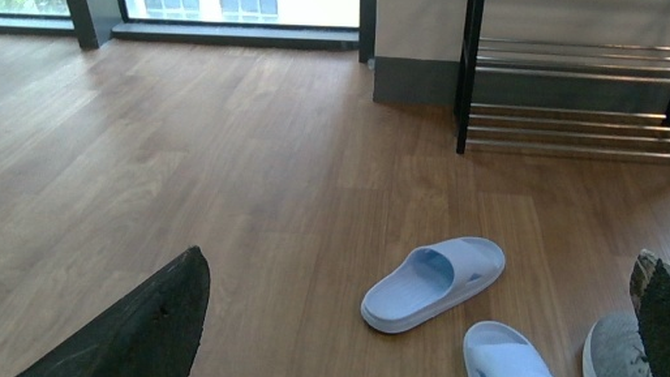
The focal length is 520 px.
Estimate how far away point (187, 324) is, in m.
0.090
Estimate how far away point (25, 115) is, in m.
1.231
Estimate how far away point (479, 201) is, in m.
0.933
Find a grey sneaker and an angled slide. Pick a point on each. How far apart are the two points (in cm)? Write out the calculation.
Grey sneaker: pixel (617, 369), depth ≈ 62.5 cm
Angled slide: pixel (439, 275), depth ≈ 73.9 cm
Offset in the image plane ≈ 21.9 cm
Depth offset = 73.9 − 62.5 = 11.4 cm
Total distance = √(offset in the image plane² + depth offset²) = √(21.9² + 11.4²) = 24.7 cm
